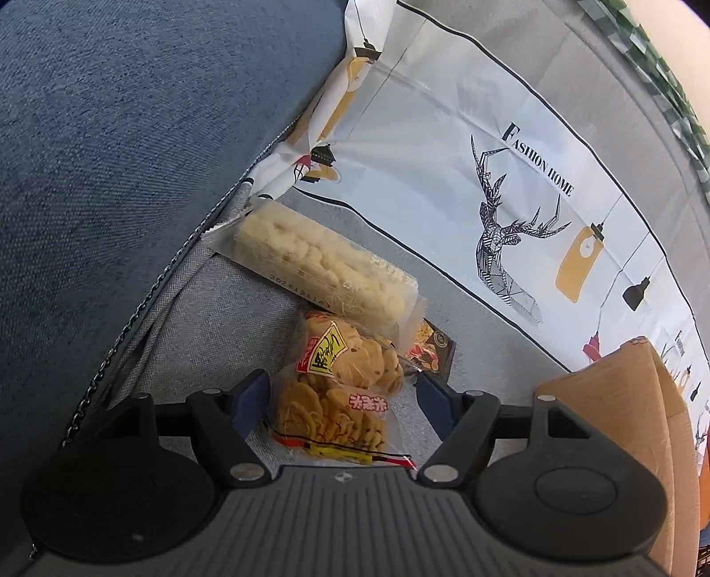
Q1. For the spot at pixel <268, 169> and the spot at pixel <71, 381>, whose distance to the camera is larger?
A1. spot at pixel <268, 169>

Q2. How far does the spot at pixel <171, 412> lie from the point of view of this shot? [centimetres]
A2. 8.3

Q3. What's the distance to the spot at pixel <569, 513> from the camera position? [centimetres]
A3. 4.2

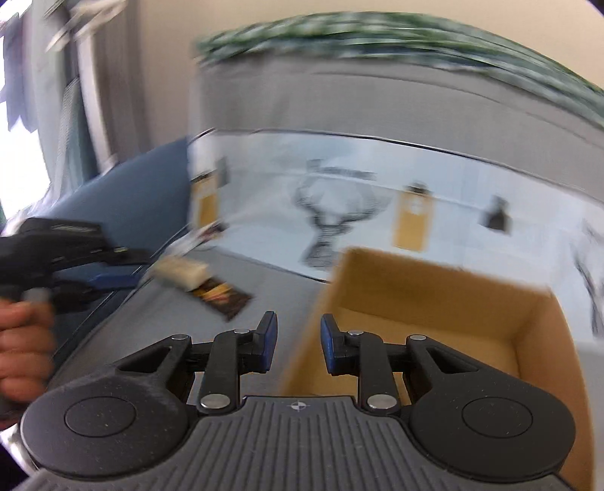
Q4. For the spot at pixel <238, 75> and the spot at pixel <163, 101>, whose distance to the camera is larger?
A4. spot at pixel <163, 101>

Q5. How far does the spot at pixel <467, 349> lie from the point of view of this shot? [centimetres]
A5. 30.1

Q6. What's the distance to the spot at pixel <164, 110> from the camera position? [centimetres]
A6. 81.3

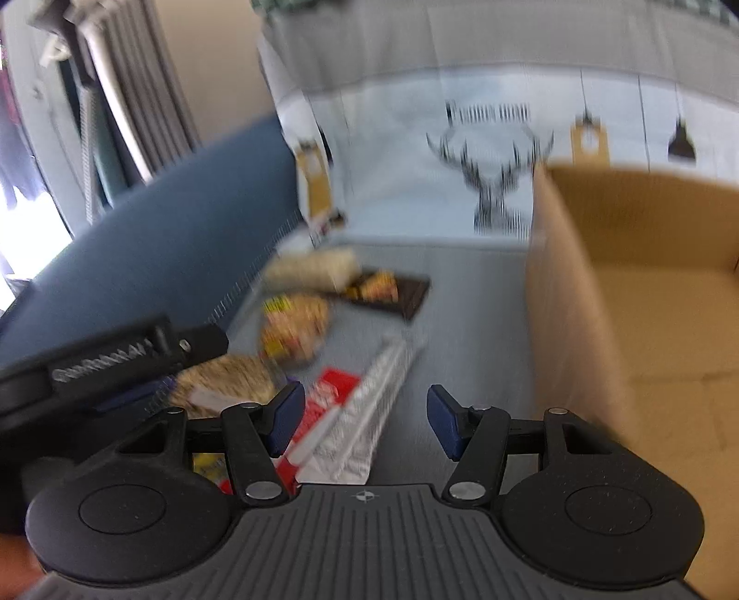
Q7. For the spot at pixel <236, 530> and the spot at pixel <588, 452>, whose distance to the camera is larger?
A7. spot at pixel <588, 452>

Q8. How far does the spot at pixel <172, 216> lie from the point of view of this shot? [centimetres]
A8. 28.7

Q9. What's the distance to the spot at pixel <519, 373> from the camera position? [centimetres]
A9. 25.1

